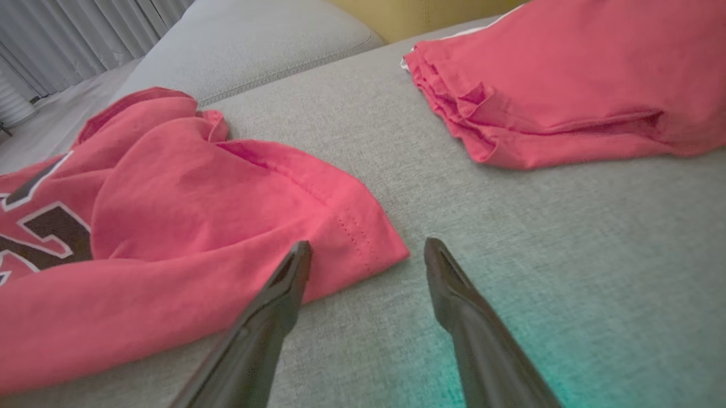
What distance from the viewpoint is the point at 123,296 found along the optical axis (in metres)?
0.099

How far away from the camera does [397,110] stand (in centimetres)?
18.7

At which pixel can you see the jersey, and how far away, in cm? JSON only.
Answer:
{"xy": [199, 226], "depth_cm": 12.3}

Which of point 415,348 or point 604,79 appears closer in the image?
point 415,348

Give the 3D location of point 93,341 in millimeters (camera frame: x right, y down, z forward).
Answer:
(-96, 41, 96)

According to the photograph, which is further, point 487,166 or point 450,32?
point 450,32

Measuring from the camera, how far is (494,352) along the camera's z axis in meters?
0.063

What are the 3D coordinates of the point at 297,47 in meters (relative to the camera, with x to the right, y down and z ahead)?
(-0.109, -0.298, 0.460)

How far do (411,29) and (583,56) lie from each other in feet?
1.282

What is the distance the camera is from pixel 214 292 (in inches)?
4.05

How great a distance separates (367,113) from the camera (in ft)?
0.634

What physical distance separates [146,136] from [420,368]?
0.550ft

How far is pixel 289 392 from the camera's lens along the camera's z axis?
93 millimetres

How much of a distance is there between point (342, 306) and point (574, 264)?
8.8cm

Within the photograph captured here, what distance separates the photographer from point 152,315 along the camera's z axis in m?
0.099

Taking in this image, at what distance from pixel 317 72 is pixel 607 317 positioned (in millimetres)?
301

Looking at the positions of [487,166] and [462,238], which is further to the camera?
[487,166]

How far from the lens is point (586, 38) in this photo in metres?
0.147
